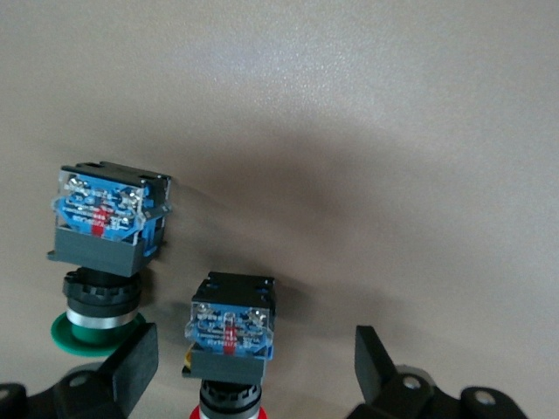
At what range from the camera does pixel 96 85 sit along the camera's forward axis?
0.14 meters

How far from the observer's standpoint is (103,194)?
0.12 metres

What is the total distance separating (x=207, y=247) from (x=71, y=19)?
109 mm

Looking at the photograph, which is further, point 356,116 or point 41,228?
point 41,228

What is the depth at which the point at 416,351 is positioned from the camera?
6.70 inches

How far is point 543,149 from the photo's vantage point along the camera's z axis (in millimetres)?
140

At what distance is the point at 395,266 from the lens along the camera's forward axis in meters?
0.16

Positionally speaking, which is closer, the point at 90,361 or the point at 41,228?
the point at 41,228

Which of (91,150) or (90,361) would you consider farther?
(90,361)

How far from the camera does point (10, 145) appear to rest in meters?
0.15

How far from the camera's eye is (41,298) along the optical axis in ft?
0.56

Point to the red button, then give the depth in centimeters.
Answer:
(229,327), 13.9 centimeters

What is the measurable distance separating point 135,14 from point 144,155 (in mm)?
56

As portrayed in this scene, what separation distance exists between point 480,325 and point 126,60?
0.663 feet

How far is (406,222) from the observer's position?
15.2 cm

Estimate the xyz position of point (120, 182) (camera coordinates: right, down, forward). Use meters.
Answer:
(-0.059, -0.011, 0.123)

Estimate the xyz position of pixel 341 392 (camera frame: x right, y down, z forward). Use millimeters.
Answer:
(32, 97, 179)

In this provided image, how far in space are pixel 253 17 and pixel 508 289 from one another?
0.545 feet
